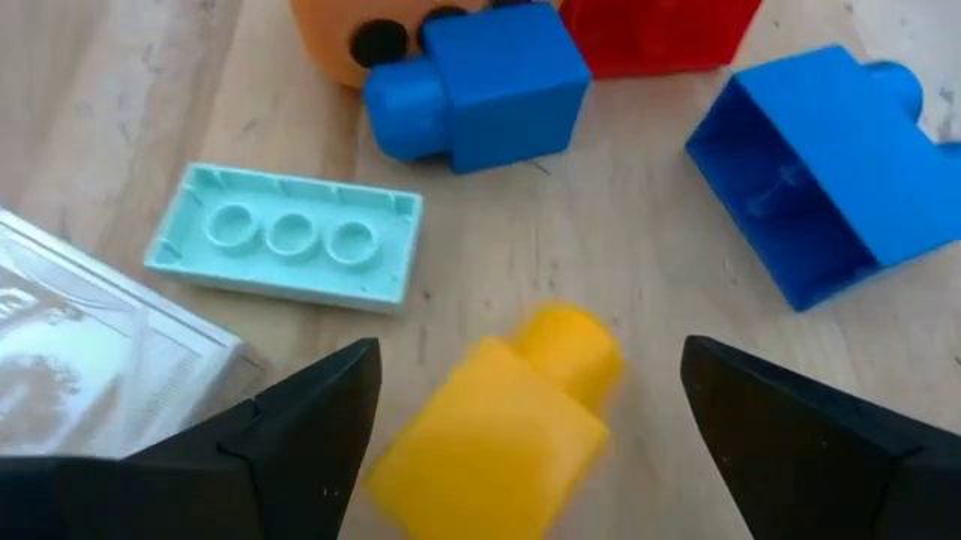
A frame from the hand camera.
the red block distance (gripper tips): 4.5 in
